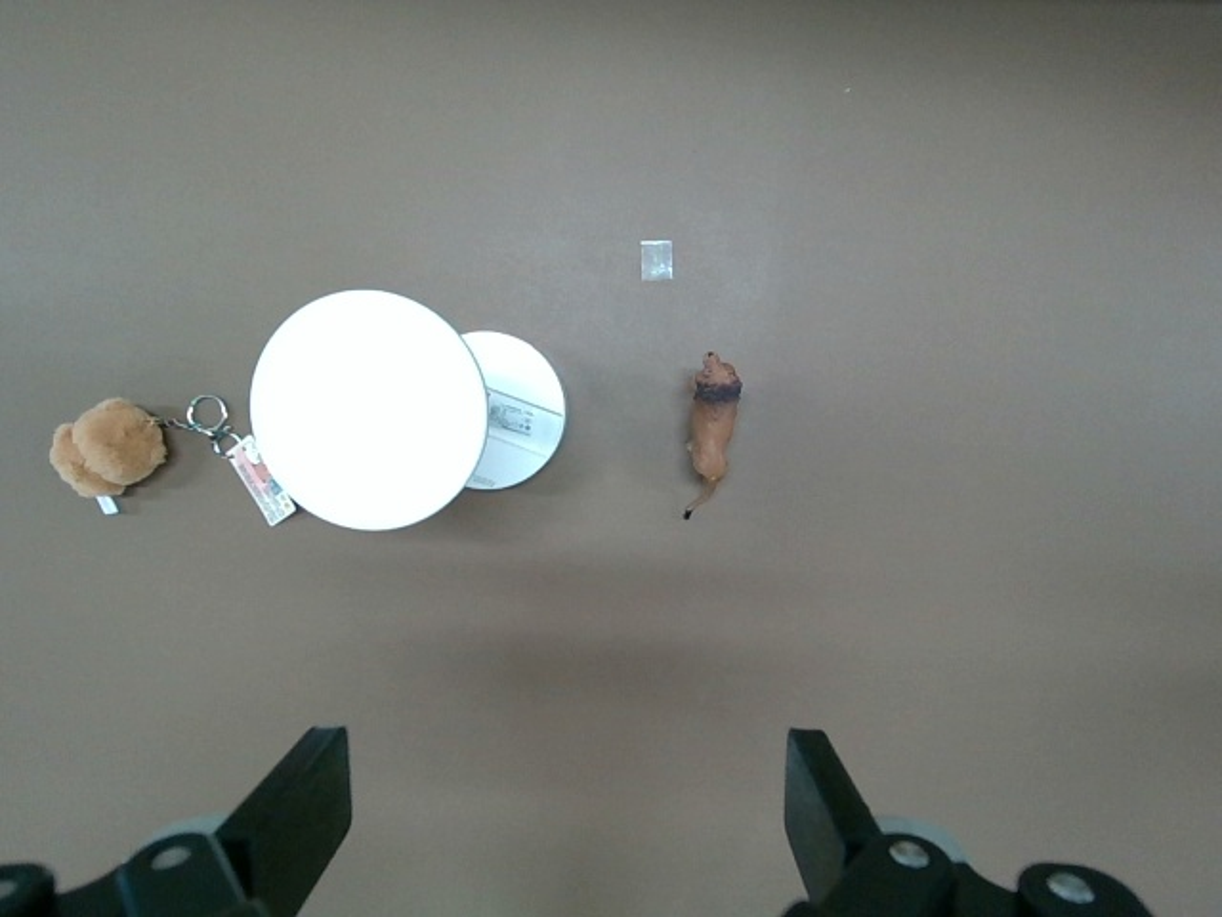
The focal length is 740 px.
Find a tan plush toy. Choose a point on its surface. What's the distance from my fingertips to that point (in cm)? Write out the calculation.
Where the fingertips would meet: at (570, 746), depth ≈ 16.4 cm
Tan plush toy: at (111, 447), depth ≈ 54.2 cm
Forward = object depth - fingertip depth = 54.2 - 16.4 = 37.8 cm
Right of the fingertips ≈ -36.3 cm
Down from the fingertips ≈ -7.6 cm
Straight-line distance = sqrt(forward^2 + right^2 + down^2) = sqrt(37.8^2 + (-36.3)^2 + (-7.6)^2) = 53.0 cm
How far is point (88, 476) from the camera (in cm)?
55.3
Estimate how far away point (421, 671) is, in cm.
60.3
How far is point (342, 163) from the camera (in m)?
0.560
